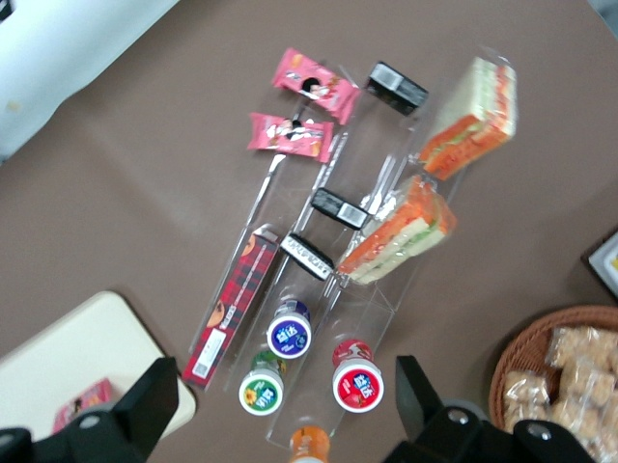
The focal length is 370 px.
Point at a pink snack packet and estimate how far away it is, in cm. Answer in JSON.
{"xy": [299, 74], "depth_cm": 52.9}
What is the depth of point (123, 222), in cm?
62.1
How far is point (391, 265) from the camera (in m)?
0.411
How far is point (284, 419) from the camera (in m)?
0.642
